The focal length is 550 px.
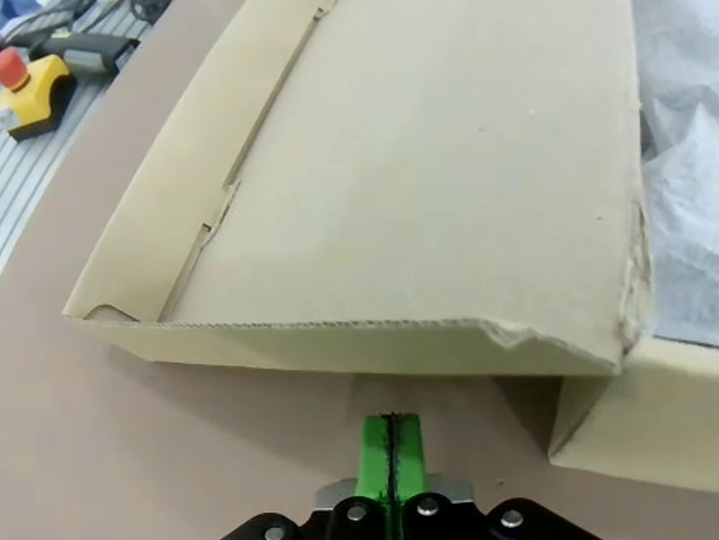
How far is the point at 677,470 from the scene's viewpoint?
5.61 inches

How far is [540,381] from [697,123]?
0.11 meters

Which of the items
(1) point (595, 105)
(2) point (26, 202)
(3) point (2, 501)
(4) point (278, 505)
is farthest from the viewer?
(2) point (26, 202)

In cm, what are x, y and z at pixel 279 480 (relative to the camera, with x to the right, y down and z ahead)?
(-3.1, 8.2, 20.3)

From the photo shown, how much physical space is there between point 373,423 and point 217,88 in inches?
8.52

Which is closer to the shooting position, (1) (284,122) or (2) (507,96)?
(2) (507,96)

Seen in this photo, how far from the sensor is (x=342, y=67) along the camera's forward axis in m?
0.24

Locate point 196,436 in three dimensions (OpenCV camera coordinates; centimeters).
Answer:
(-6.9, 7.1, 21.9)

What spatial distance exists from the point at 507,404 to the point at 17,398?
0.803ft

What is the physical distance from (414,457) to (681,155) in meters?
0.12

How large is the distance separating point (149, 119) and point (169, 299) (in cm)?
14.5

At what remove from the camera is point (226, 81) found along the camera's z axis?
0.930ft

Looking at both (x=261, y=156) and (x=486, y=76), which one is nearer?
(x=486, y=76)

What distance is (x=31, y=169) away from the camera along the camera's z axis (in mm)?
535

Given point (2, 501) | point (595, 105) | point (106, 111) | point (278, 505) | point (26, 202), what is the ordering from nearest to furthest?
1. point (595, 105)
2. point (278, 505)
3. point (2, 501)
4. point (106, 111)
5. point (26, 202)

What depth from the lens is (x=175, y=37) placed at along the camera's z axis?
37.3 cm

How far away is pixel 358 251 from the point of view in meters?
0.15

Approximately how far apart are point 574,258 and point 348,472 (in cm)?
13.8

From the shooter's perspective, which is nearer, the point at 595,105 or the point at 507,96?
the point at 595,105

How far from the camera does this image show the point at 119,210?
0.777 feet

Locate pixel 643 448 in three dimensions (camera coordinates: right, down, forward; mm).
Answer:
(77, 48, 129)

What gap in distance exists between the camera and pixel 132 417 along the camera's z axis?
9.04 inches

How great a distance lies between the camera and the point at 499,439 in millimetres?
193
